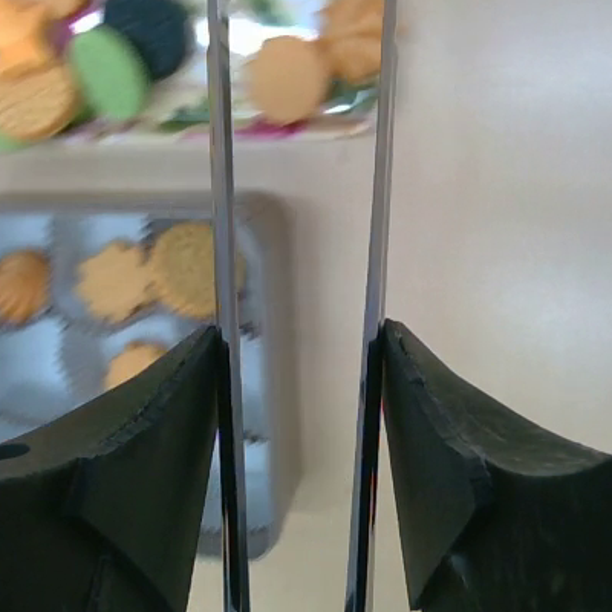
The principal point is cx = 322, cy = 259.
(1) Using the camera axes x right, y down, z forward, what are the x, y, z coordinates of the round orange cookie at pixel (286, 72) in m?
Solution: (-0.016, -0.086, 0.276)
